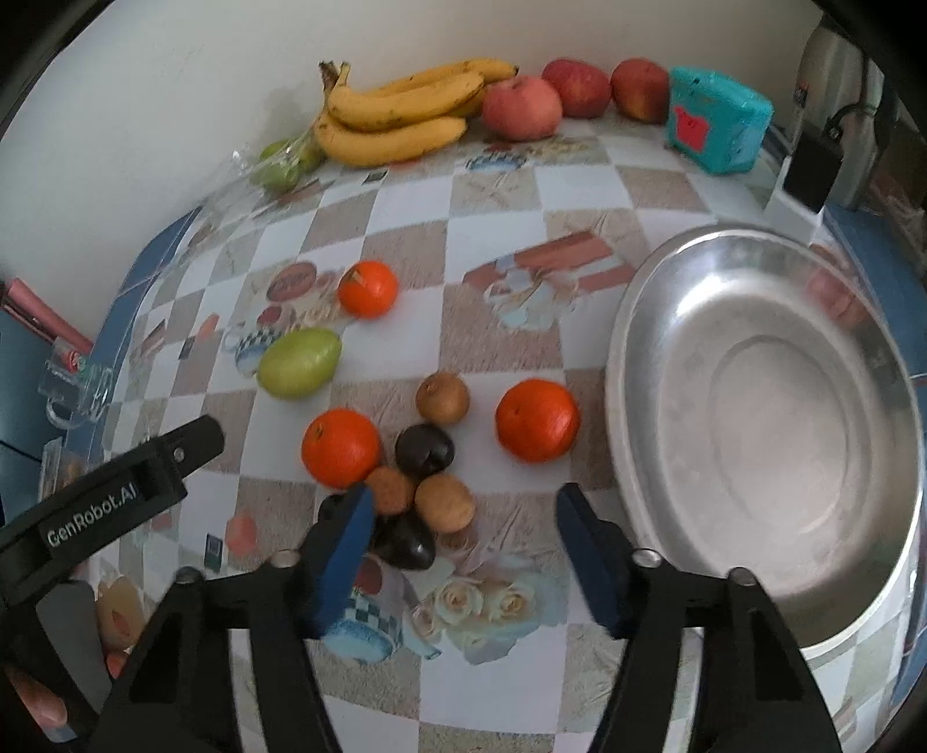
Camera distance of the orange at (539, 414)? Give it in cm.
13.8 centimeters
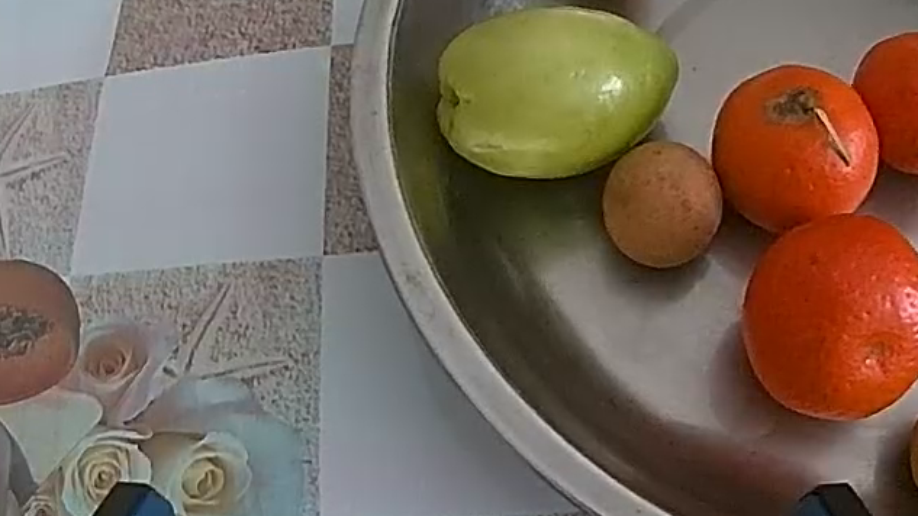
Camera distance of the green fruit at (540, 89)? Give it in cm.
18.1 centimeters
